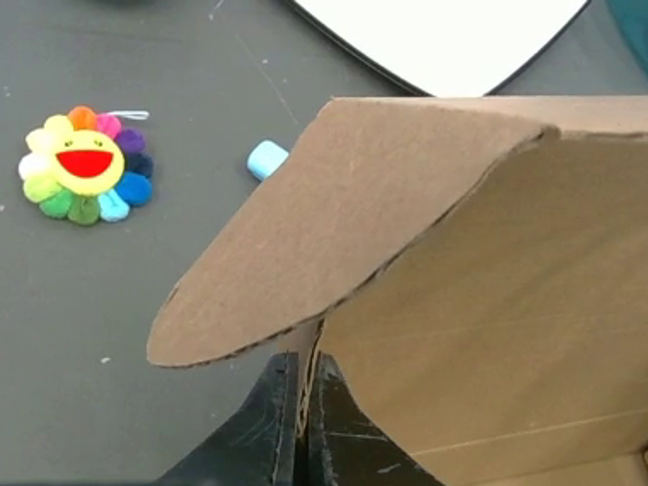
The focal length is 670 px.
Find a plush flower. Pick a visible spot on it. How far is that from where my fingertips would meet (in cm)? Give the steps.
Where the fingertips would meet: pixel (304, 372), depth ≈ 14.9 cm
Plush flower: pixel (84, 173), depth ≈ 36.2 cm
Forward = object depth - fingertip depth = 36.2 - 14.9 = 21.3 cm
Right of the fingertips ≈ -11.9 cm
Down from the fingertips ≈ -8.1 cm
Total distance = √(forward² + right² + down²) = √(21.3² + (-11.9)² + (-8.1)²) = 25.7 cm
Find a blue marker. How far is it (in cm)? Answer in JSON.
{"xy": [263, 157], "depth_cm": 39.8}
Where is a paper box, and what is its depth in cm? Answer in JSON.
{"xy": [539, 280], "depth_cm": 19.4}
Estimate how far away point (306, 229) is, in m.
0.108
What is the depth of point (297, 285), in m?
0.104
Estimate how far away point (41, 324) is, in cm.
33.2
